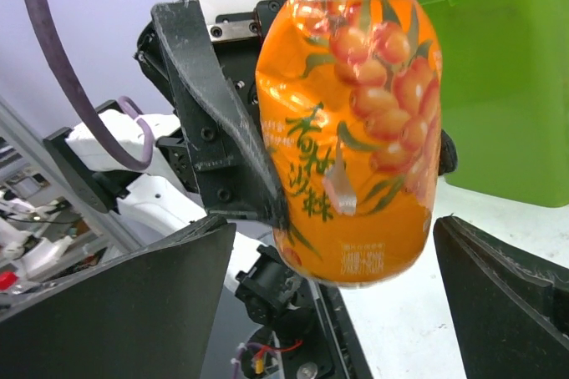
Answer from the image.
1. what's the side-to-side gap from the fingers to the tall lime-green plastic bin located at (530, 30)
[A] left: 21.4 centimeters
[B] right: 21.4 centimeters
B
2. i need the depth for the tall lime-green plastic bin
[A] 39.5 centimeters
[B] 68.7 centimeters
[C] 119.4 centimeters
A
